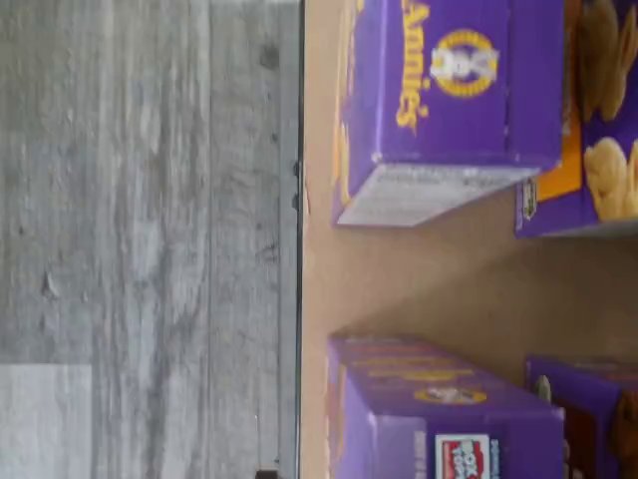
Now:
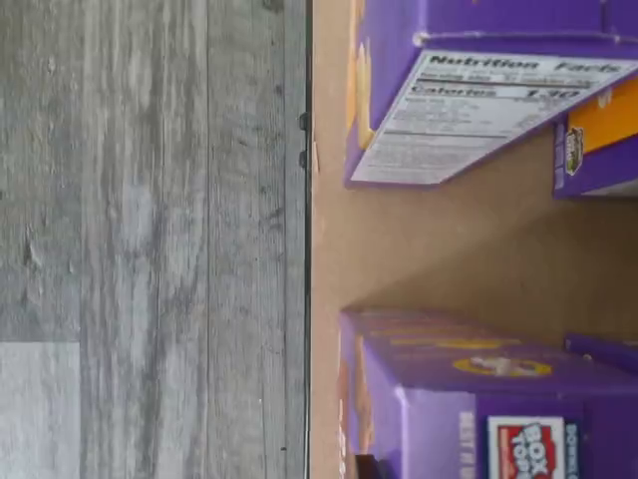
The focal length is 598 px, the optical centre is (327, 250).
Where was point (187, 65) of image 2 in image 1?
[192, 115]
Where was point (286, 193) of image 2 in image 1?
[280, 229]
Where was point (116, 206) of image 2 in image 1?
[127, 241]
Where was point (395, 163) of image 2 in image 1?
[372, 215]
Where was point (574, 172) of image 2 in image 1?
[530, 216]
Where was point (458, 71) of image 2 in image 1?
[408, 172]
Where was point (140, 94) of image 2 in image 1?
[150, 141]
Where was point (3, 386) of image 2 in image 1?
[22, 404]
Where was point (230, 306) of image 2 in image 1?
[229, 331]
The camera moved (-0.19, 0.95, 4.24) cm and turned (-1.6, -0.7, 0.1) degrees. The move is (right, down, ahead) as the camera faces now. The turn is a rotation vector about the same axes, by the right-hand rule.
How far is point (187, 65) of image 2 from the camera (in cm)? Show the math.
In image 1: (192, 115)
Lens distortion: small
Without the rotation = (192, 115) rotated by (1.6, 0.7, -0.1) degrees = (199, 98)
Shift in y = 98 - 65 = 33 px
Pixels from centre = 98 - 250 = -152 px
Depth = (focal length * move down - pixels from centre * move ahead) / shift = (598 * 0.95 - (-152) * 4.24) / 33 = (568.1 - (-644.48)) / 33 = 1212.58 / 33 = 36.7 cm
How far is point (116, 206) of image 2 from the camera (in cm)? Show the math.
In image 1: (127, 241)
Lens distortion: small
Without the rotation = (127, 241) rotated by (1.6, 0.7, -0.1) degrees = (135, 225)
Shift in x = 135 - 116 = 19 px
Pixels from centre = 135 - 327 = -192 px
Depth = (focal length * move right - pixels from centre * move ahead) / shift = (598 * (-0.19) - (-192) * 4.24) / 19 = (-113.62 - (-814.08)) / 19 = 700.46 / 19 = 36.9 cm
